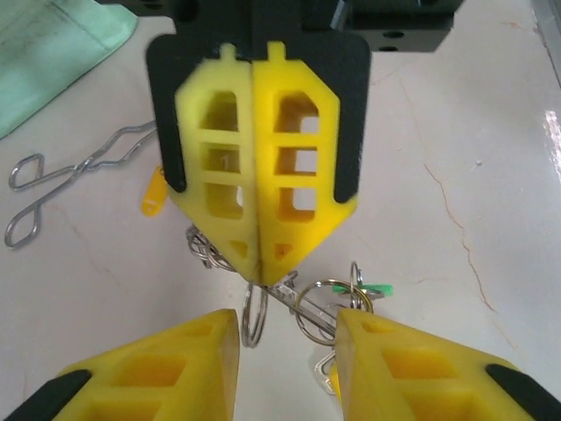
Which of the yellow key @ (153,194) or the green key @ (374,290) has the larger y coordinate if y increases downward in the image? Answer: The green key
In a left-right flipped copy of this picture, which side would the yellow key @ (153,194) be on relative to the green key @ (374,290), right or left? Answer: Right
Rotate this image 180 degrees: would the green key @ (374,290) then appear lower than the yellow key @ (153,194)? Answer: No
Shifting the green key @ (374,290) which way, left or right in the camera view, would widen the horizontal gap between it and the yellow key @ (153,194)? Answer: Right
